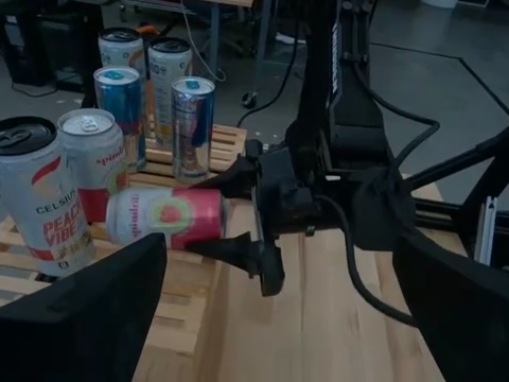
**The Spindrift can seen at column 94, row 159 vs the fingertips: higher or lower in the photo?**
The Spindrift can seen at column 94, row 159 is higher in the photo.

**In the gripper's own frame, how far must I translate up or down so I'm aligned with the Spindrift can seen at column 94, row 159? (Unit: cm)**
The gripper should go 3.1 cm down.

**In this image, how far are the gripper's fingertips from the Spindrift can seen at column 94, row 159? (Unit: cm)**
The Spindrift can seen at column 94, row 159 is 30.5 cm away.

